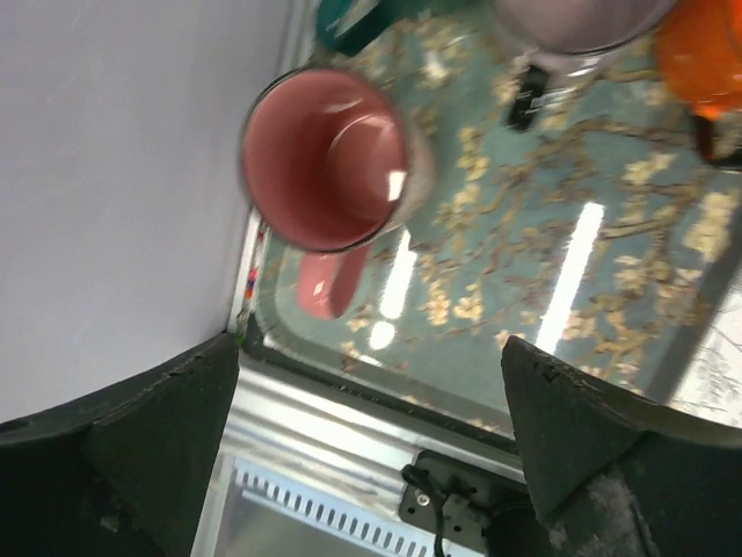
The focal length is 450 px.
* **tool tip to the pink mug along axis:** 19.2 cm
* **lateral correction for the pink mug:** 2.4 cm to the left
